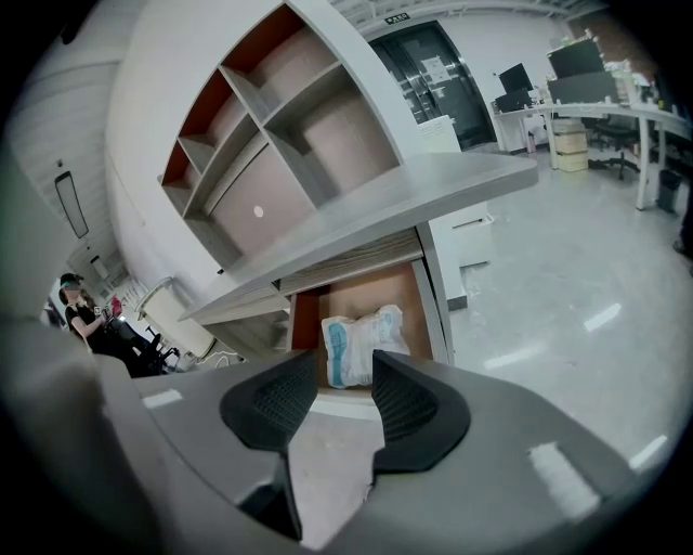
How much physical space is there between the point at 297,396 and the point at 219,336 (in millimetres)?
739

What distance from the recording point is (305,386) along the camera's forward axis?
0.09 metres

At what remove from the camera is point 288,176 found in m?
0.50

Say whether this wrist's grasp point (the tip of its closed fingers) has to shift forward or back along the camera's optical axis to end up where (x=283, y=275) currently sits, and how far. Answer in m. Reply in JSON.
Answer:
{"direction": "forward", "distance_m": 0.041}

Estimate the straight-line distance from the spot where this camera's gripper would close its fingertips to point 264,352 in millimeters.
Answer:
828

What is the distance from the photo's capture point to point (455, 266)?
0.63 metres

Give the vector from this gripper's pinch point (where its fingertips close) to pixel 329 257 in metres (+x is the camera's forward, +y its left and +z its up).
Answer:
(0.016, 0.006, 0.065)

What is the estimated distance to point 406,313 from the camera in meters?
0.20

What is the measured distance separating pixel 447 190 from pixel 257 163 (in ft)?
2.16

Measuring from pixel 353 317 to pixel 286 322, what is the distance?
2.310ft

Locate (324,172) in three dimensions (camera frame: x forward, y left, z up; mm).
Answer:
(477, 74, 322)

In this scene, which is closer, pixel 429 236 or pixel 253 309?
pixel 429 236

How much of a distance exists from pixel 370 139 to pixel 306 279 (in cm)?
44.4

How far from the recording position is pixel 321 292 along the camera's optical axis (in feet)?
0.95

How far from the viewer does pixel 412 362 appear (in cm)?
8.3

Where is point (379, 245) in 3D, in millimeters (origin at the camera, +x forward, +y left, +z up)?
(167, -34, 28)

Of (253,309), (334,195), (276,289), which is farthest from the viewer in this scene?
(334,195)

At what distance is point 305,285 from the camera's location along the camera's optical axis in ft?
0.71

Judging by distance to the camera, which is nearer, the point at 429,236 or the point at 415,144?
the point at 429,236

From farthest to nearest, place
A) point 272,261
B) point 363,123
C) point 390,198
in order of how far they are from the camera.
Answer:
point 363,123
point 272,261
point 390,198

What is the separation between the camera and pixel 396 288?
0.22 meters

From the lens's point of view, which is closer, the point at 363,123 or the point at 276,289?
the point at 276,289

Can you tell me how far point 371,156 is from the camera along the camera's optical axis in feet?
1.38

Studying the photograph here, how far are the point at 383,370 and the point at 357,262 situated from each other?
4.43 inches

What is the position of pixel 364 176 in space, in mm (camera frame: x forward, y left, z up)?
(461, -53, 299)

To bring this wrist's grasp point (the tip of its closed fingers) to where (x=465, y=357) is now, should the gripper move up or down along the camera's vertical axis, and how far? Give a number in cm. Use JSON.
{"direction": "down", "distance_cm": 29.6}

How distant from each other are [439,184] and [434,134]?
34.43 inches
